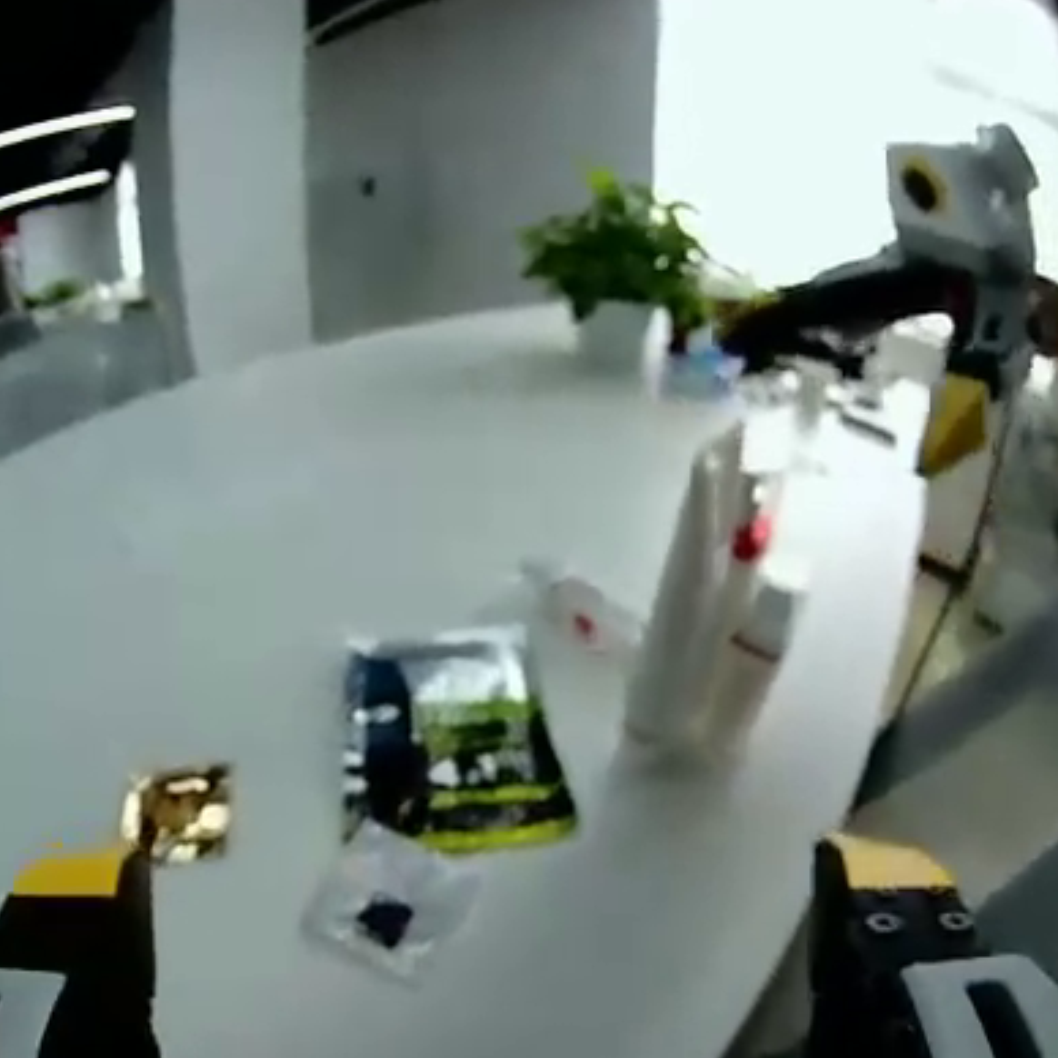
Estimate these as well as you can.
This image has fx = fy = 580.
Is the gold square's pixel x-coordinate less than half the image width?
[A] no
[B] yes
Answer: B
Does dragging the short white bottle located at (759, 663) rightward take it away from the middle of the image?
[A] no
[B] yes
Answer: B
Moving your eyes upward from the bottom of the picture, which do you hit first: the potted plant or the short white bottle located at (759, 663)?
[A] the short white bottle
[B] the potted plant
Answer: A
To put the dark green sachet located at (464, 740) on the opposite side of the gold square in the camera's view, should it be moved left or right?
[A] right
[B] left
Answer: B
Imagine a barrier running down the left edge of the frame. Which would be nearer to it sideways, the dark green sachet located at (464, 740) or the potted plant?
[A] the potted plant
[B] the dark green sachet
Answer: B
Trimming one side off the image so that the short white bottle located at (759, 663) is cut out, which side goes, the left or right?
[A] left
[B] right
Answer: B
